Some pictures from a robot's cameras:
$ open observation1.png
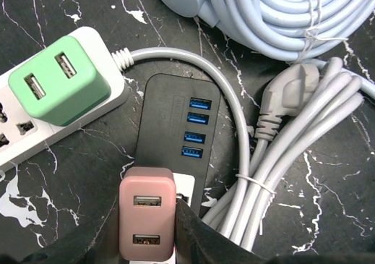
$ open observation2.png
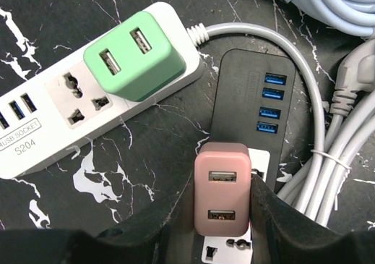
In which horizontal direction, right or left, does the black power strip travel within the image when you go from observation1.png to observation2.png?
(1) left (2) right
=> 2
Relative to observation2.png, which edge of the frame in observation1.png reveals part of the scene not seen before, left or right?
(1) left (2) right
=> 2
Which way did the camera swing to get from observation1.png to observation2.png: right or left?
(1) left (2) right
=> 1
